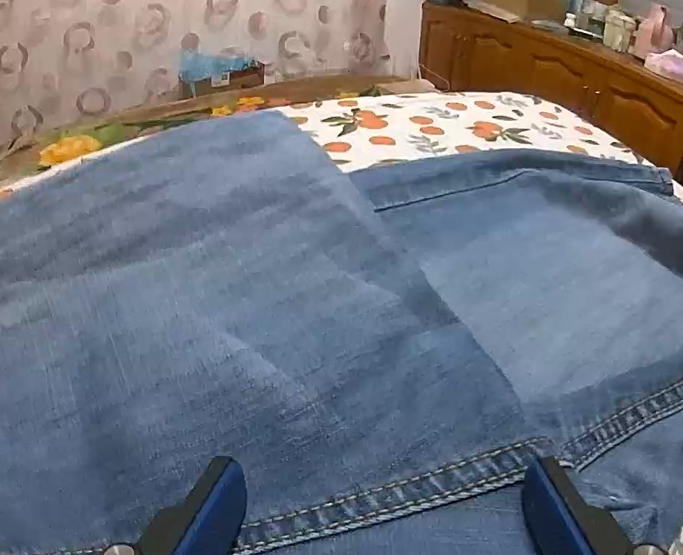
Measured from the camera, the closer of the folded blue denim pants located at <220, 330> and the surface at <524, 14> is the folded blue denim pants located at <220, 330>.
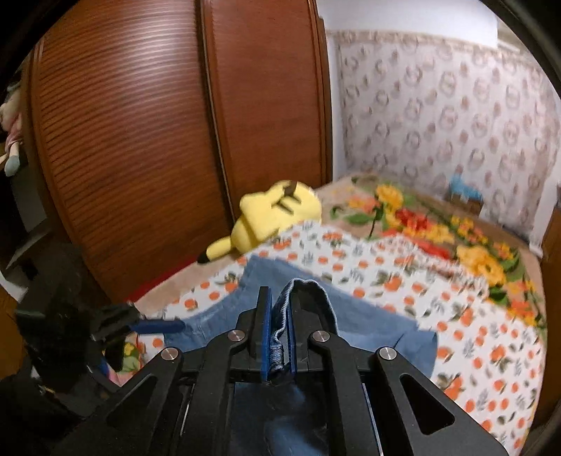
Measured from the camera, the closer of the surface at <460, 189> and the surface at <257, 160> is the surface at <257, 160>.
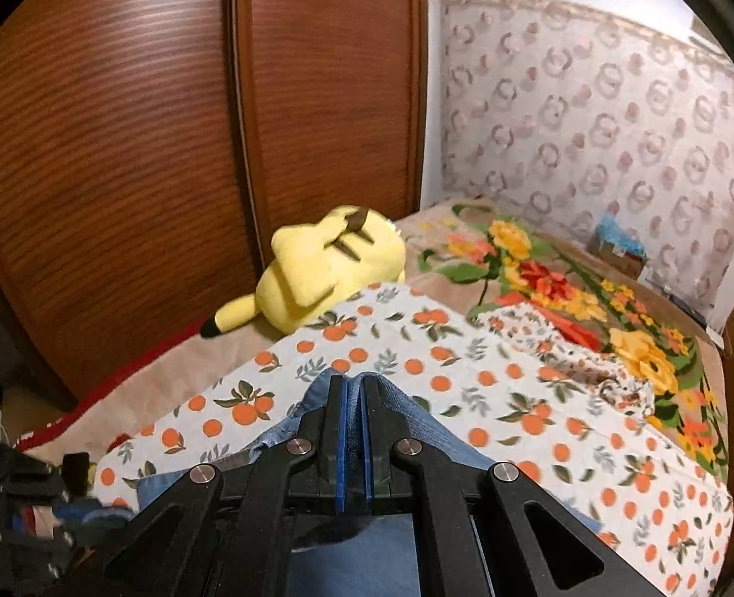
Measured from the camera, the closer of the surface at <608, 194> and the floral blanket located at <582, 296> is the floral blanket located at <582, 296>.
